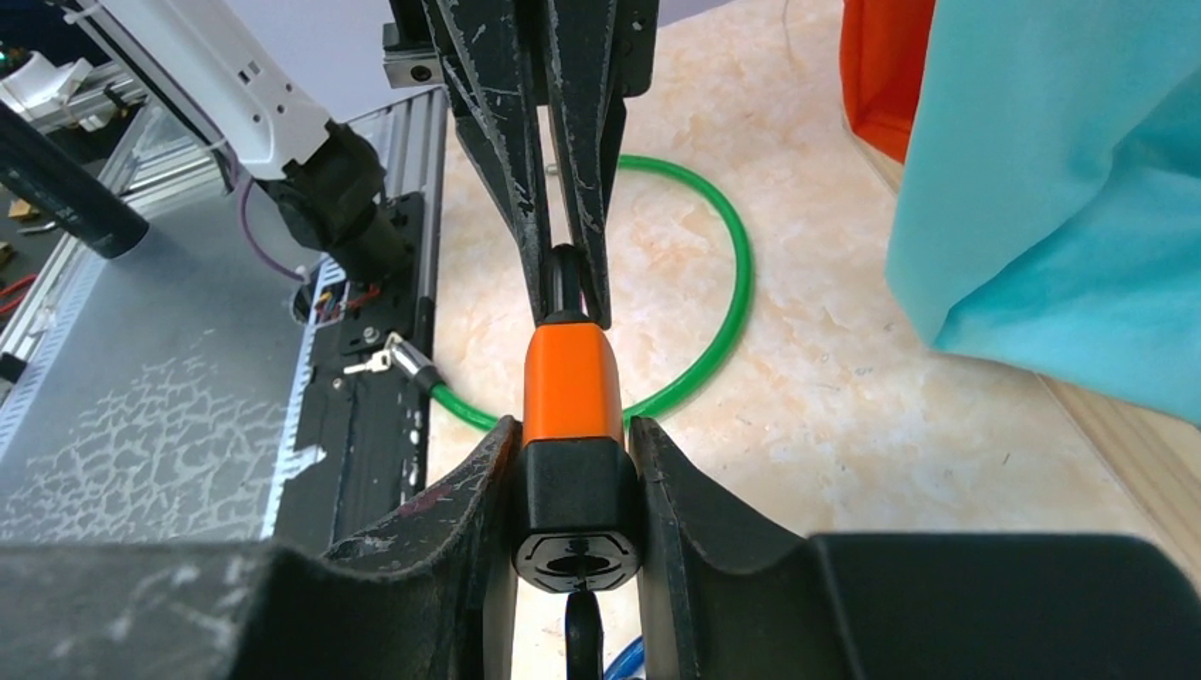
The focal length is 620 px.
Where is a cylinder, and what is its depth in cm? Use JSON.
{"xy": [43, 176], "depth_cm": 68.7}
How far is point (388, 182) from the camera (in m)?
0.687
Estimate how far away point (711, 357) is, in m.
0.421
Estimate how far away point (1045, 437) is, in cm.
33.5
